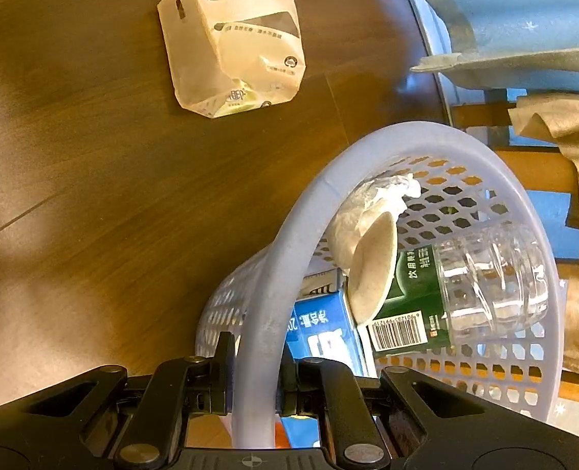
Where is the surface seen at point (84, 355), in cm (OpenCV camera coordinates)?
(-13.5, 8.0, 21.9)

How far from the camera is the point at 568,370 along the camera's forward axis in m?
0.43

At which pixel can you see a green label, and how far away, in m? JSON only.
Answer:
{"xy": [425, 291], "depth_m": 0.199}

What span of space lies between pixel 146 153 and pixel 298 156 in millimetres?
164

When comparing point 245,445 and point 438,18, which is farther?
point 438,18

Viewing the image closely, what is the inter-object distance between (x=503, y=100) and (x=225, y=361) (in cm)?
76.8

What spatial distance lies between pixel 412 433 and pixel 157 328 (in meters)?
0.23

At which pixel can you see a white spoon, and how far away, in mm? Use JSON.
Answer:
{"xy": [375, 266], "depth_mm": 162}

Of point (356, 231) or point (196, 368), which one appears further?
point (356, 231)

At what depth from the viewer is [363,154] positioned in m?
0.12

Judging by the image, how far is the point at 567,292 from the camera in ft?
1.25

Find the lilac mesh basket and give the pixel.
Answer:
[288,246]

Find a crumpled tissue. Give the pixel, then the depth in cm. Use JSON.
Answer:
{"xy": [384, 192], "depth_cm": 15.8}

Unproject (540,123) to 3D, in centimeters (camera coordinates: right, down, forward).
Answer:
(23.9, -10.6, 29.5)

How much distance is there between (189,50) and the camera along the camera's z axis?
0.779ft

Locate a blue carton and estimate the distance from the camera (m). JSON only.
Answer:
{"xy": [318, 333], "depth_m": 0.159}

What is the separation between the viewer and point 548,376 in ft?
0.63

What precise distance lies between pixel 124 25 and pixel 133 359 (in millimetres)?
245

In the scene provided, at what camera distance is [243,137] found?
0.32 meters

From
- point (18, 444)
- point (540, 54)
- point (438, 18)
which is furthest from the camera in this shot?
point (438, 18)

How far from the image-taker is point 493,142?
0.69 m

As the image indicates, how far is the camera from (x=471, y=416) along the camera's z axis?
6.5 centimetres
